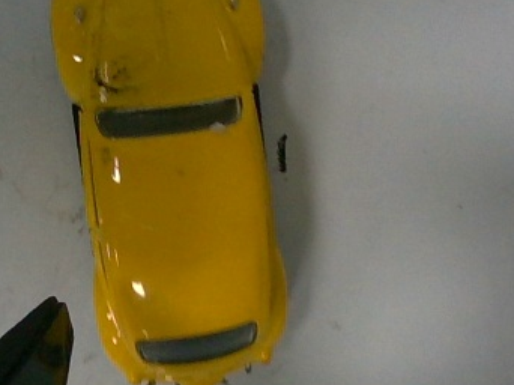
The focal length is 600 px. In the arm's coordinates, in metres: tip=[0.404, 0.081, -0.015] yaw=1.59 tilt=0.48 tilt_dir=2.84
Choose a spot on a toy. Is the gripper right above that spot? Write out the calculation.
Toy: pixel (170, 169)
Where the gripper would land: (255, 267)
Gap right in the image ≈ -0.018 m
Gap up in the image ≈ 0.020 m
Image right, in the arm's axes = (cos(yaw), sin(yaw)) = (cos(1.59), sin(1.59)) = (-0.019, 1.000)
Image up, in the arm's axes = (-sin(yaw), cos(yaw)) = (-1.000, -0.019)
Move = gap right · image right + gap up · image up = -0.018 · (-0.019, 1.000) + 0.020 · (-1.000, -0.019) = (-0.020, -0.018) m
Target = tip + move = (0.404, 0.081) + (-0.020, -0.018) = (0.384, 0.063) m
Distance to move = √((-0.020)² + (-0.018)²) = 0.027 m
Lined up (within 0.02 m)? 0.027 ≥ 0.02, so no
